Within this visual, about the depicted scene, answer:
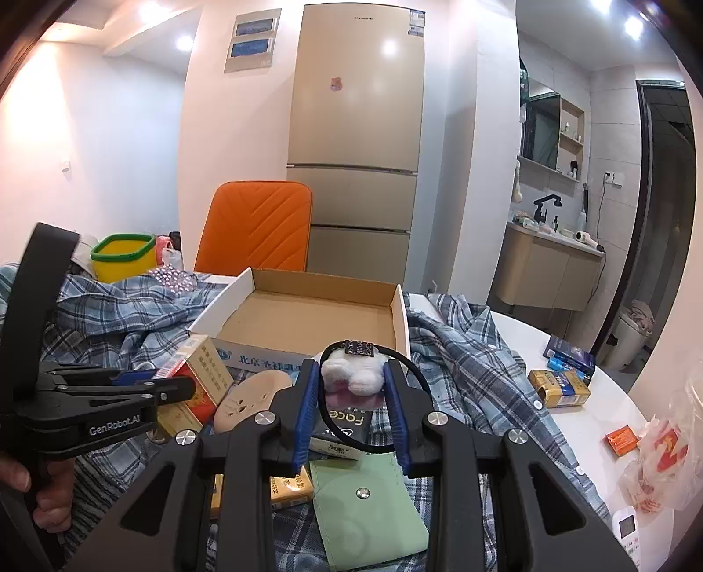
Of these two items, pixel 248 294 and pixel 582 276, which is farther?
pixel 582 276

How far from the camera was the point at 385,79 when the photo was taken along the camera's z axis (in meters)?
0.790

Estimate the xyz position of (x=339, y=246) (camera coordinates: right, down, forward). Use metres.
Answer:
(-0.046, -0.208, 1.097)

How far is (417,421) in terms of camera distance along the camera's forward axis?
0.073 metres

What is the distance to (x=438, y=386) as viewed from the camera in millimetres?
271

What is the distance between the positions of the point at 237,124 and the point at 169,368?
165.4 cm

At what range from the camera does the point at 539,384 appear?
0.816ft

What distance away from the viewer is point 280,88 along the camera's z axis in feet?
3.901

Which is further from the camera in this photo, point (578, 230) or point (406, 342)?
point (578, 230)

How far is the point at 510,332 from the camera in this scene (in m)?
0.393

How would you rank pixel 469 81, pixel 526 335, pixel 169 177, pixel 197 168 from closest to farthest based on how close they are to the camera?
1. pixel 526 335
2. pixel 469 81
3. pixel 197 168
4. pixel 169 177

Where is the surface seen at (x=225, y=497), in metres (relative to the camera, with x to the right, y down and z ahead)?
(-0.027, 0.043, 0.041)

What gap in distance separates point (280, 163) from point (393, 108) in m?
0.800

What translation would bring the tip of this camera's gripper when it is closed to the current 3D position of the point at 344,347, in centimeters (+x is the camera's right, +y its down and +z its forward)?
(-0.4, -1.3, -0.5)

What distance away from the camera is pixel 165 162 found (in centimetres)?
237.2

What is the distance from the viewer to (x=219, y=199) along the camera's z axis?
686 millimetres

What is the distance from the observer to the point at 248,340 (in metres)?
0.316

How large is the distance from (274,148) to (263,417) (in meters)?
1.624

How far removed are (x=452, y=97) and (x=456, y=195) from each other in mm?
619

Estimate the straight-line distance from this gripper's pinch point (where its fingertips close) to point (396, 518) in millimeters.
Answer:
120

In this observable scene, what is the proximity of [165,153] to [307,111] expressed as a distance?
270.8 centimetres

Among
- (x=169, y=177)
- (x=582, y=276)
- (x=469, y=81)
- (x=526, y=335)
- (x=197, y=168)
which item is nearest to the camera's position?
(x=526, y=335)

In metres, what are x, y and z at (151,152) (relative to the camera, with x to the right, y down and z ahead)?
(-2.291, -1.650, 2.127)

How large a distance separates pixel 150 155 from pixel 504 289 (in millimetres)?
3608

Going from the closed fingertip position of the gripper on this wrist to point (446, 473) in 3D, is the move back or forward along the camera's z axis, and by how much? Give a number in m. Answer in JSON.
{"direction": "back", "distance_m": 0.079}

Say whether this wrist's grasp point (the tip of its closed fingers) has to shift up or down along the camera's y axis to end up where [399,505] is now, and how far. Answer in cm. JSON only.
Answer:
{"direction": "down", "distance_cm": 11.2}
